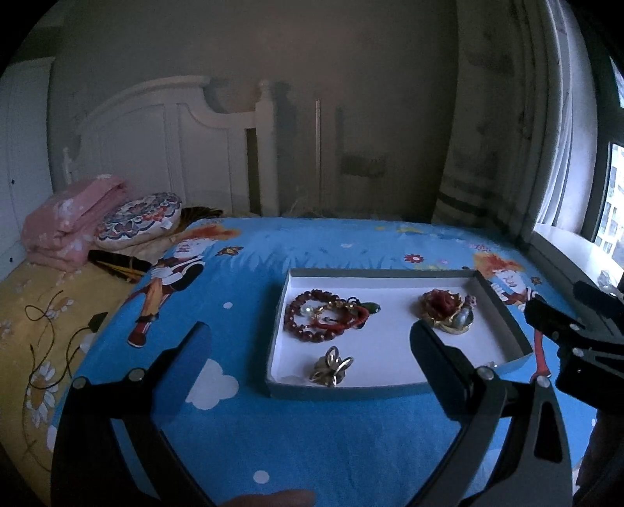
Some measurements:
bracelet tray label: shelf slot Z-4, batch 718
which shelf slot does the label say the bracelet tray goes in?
it goes in slot Z-4.
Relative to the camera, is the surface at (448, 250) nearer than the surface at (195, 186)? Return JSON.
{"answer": true}
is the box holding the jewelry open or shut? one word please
open
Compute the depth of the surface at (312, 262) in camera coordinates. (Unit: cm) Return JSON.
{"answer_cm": 40.0}
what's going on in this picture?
a shallow white tray with a few pieces of jewelry sits on a blue cartoon-print bedsheet, with black gripper fingers in front and a white headboard behind.
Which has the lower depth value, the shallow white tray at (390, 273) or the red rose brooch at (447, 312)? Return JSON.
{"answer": "red rose brooch"}
